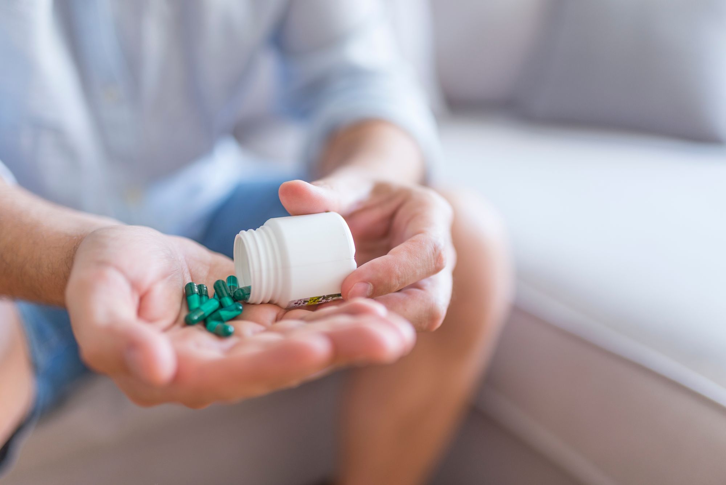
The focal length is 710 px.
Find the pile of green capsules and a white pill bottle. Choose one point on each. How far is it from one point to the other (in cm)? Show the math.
Pile of green capsules: at (215, 305), depth ≈ 36.5 cm
White pill bottle: at (294, 260), depth ≈ 36.3 cm
Difference across the image ≈ 4.7 cm
Depth difference = 36.5 - 36.3 = 0.2 cm
Total distance = √(difference across the image² + depth difference²) = √(4.7² + 0.2²) = 4.7 cm
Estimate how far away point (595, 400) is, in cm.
52.8
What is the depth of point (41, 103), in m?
0.49
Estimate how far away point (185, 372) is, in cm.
30.0
